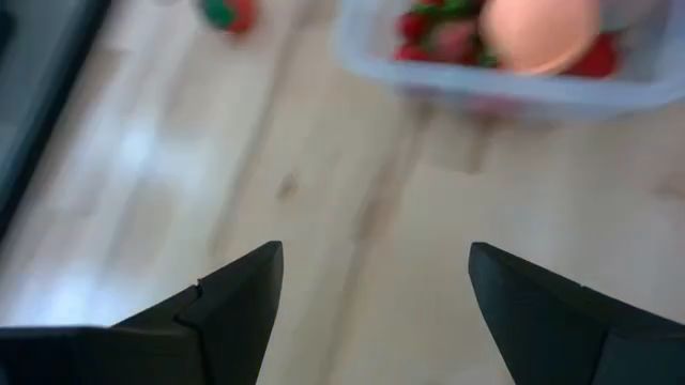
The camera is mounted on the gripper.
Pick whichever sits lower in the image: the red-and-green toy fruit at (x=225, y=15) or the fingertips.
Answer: The fingertips are lower in the image.
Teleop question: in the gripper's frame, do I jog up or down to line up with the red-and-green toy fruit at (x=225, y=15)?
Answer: Move up.
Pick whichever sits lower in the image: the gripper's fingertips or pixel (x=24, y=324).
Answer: In the image, pixel (x=24, y=324) appears lower than the gripper's fingertips.
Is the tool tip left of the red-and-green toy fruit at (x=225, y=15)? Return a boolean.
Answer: False
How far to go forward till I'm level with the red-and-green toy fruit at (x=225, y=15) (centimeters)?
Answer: 21.7cm in the pointing direction.
